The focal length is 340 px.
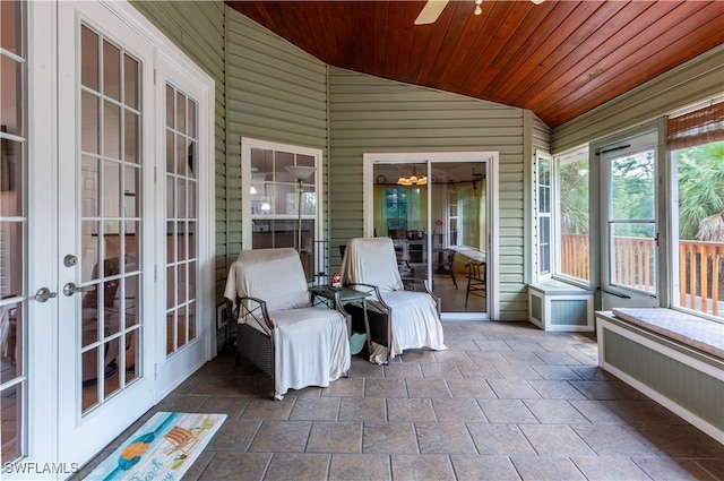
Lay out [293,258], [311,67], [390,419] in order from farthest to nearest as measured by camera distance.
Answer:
[311,67]
[293,258]
[390,419]

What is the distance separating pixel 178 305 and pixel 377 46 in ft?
10.6

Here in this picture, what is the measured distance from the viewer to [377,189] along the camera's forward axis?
4.50 meters

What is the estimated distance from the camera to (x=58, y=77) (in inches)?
64.7

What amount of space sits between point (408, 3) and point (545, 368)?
11.0 ft

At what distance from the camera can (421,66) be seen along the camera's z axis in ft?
12.8

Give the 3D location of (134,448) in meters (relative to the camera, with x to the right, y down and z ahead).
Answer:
(-1.27, 1.16, 1.88)

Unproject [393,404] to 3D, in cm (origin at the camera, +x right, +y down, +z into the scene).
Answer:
(22, 115, 237)

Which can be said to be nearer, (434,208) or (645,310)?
(645,310)

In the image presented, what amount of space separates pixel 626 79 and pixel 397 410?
3634 mm

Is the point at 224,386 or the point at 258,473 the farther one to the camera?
the point at 224,386

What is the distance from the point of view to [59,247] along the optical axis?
1658mm

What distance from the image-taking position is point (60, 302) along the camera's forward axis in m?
1.66

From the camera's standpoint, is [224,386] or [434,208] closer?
[224,386]

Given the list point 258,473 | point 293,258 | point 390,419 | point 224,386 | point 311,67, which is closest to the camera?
point 258,473

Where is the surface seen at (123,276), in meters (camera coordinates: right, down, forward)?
(-1.47, 0.22, 2.10)

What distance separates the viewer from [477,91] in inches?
165

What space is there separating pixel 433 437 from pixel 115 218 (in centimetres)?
231

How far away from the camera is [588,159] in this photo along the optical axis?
13.4 feet

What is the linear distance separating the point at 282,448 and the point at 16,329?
1.39 m

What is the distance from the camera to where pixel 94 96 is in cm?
189

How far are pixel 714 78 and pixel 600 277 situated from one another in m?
2.17

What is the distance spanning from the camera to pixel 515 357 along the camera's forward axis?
3.22 meters
